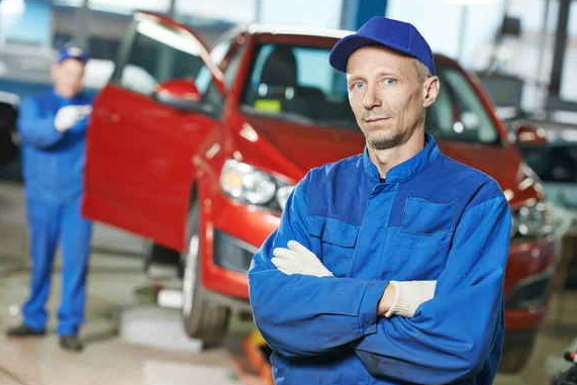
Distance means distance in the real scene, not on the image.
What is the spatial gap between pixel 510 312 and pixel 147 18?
3059 millimetres

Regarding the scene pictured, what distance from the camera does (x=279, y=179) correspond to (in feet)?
14.5

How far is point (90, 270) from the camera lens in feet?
26.1

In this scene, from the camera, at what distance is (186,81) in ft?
17.4

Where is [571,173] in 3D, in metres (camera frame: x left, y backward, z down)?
(-3.12, -10.33, -0.21)

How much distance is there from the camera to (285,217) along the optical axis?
230cm

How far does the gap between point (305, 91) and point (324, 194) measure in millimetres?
3165

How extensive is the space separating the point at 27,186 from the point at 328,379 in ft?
12.9

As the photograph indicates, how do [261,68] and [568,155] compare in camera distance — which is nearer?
[261,68]

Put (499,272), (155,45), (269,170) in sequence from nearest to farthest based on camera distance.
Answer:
(499,272)
(269,170)
(155,45)

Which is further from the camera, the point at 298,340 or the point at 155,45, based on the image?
the point at 155,45

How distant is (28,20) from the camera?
48.5ft

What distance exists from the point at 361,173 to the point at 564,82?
1512 centimetres

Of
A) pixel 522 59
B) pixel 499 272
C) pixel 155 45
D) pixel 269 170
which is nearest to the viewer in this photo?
pixel 499 272

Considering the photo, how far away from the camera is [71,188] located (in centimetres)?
559

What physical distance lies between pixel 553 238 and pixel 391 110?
304 cm

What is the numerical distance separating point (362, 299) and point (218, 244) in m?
2.72

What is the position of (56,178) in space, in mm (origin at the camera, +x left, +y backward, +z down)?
(1376, -5562, -84)

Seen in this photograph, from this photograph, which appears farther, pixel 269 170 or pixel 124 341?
pixel 124 341

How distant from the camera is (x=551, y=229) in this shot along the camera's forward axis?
4.89 m

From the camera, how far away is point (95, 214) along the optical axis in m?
5.94

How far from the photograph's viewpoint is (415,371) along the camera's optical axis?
200 cm

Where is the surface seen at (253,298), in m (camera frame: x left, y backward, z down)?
(0.08, -2.21, 0.25)
